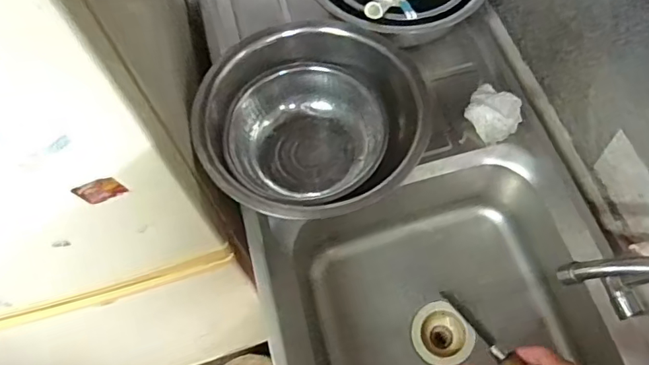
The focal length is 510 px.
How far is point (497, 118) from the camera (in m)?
0.800
